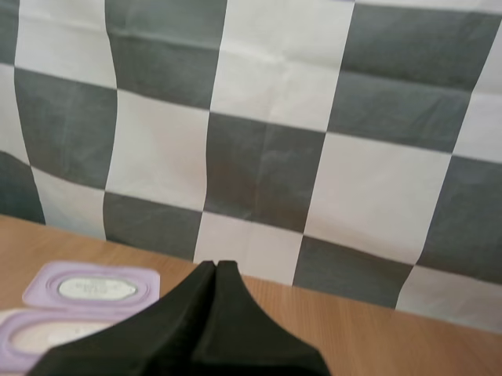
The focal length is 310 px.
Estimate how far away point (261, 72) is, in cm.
38.9
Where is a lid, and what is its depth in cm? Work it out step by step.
Position in the image: (65, 285)
Edges: (32, 282), (158, 293)
Size in the image = √((158 - 32)² + (293 - 282)²) = 126 px
Physical size ≈ 11.1 cm
Depth = focal length × physical size / size in the image = 310 × 11.1 / 126 = 27.3 cm
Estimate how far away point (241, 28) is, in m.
0.382
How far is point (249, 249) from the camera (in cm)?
46.4
